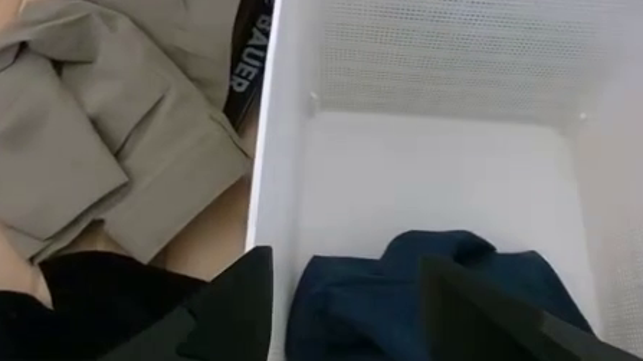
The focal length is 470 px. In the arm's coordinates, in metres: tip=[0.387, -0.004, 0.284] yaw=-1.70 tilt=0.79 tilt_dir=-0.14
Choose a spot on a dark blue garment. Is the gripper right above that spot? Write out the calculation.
Dark blue garment: at (357, 354)
Spot straight below the gripper: (315, 358)
Error right in the image ≈ 0.028 m
Error up in the image ≈ 0.001 m
Image right, in the arm's axes = (cos(yaw), sin(yaw)) = (cos(-1.70), sin(-1.70)) = (-0.129, -0.992)
Image up, in the arm's axes = (-sin(yaw), cos(yaw)) = (0.992, -0.129)
Move = error right × image right + error up × image up = 0.028 × (-0.129, -0.992) + 0.001 × (0.992, -0.129) = (-0.003, -0.028) m
Target = tip + move = (0.387, -0.004) + (-0.003, -0.028) = (0.384, -0.032) m
Length of the move = √((-0.003)² + (-0.028)²) = 0.028 m
Lined up (within 0.02 m)? 0.028 ≥ 0.02, so no
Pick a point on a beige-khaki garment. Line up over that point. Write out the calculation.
Beige-khaki garment: at (92, 138)
Spot straight below the gripper: (315, 358)
Error right in the image ≈ -0.178 m
Error up in the image ≈ 0.163 m
Image right, in the arm's axes = (cos(yaw), sin(yaw)) = (cos(-1.70), sin(-1.70)) = (-0.129, -0.992)
Image up, in the arm's axes = (-sin(yaw), cos(yaw)) = (0.992, -0.129)
Move = error right × image right + error up × image up = -0.178 × (-0.129, -0.992) + 0.163 × (0.992, -0.129) = (0.185, 0.156) m
Target = tip + move = (0.387, -0.004) + (0.185, 0.156) = (0.572, 0.152) m
Length of the move = √(0.185² + 0.156²) = 0.242 m
Lined up before the move (within 0.02 m)? 0.242 ≥ 0.02, so no
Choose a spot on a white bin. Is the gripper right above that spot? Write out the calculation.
White bin: at (530, 114)
Spot straight below the gripper: (315, 358)
Error right in the image ≈ 0.201 m
Error up in the image ≈ 0.215 m
Image right, in the arm's axes = (cos(yaw), sin(yaw)) = (cos(-1.70), sin(-1.70)) = (-0.129, -0.992)
Image up, in the arm's axes = (-sin(yaw), cos(yaw)) = (0.992, -0.129)
Move = error right × image right + error up × image up = 0.201 × (-0.129, -0.992) + 0.215 × (0.992, -0.129) = (0.187, -0.227) m
Target = tip + move = (0.387, -0.004) + (0.187, -0.227) = (0.574, -0.231) m
Length of the move = √(0.187² + (-0.227)²) = 0.294 m
Lined up (within 0.02 m)? 0.294 ≥ 0.02, so no
